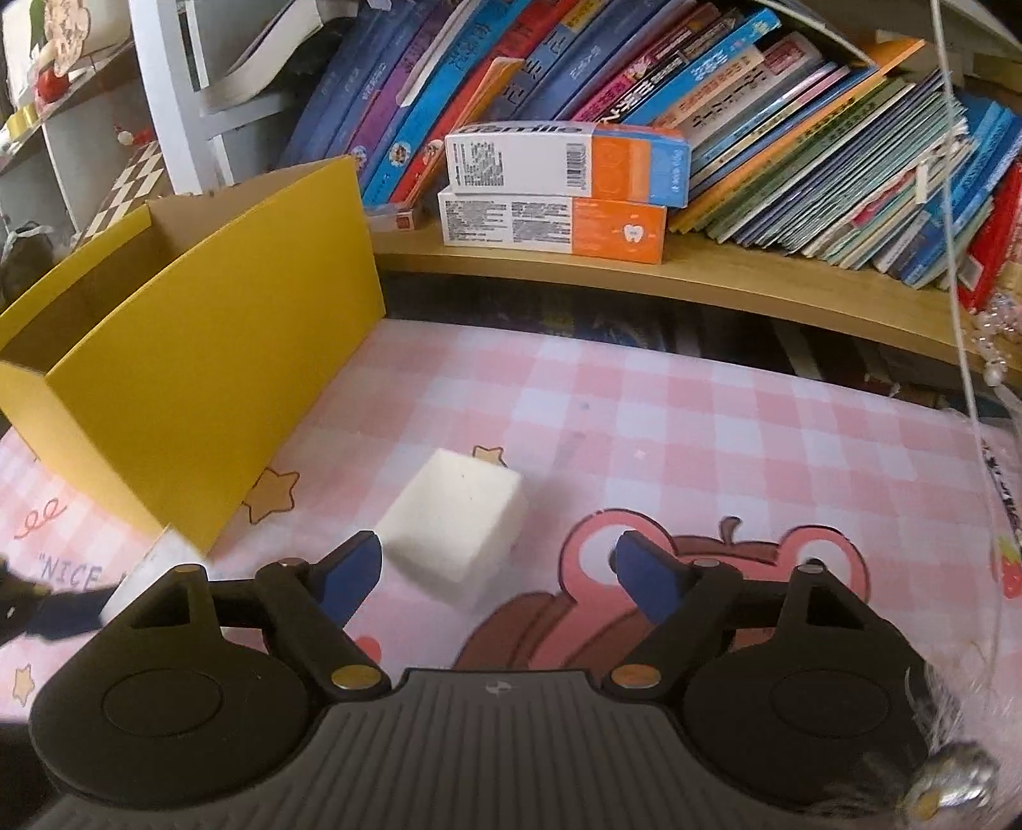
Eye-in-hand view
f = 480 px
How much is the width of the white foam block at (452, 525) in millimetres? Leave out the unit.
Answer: 46
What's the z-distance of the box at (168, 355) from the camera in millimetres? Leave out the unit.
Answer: 158
